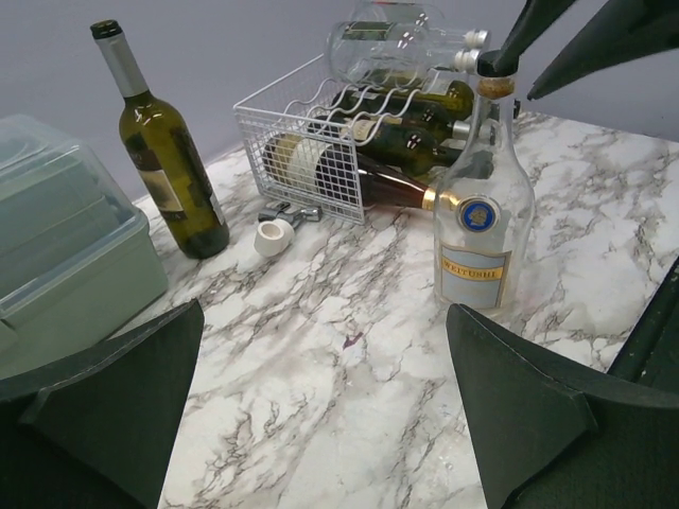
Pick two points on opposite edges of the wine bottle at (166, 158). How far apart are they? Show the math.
Real size ~ 29.0 cm
Opposite edges: (99, 23), (214, 254)
Size in pixels = sqrt((214 - 99)**2 + (254 - 23)**2) = 258 px
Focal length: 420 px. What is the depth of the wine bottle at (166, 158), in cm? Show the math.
Depth = focal length * real size / size in pixels = 420 * 29.0 / 258 = 47.2 cm
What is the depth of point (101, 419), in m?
0.088
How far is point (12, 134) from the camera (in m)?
0.449
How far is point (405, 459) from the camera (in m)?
0.348
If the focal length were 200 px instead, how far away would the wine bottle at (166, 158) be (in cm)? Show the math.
Depth = focal length * real size / size in pixels = 200 * 29.0 / 258 = 22.5 cm
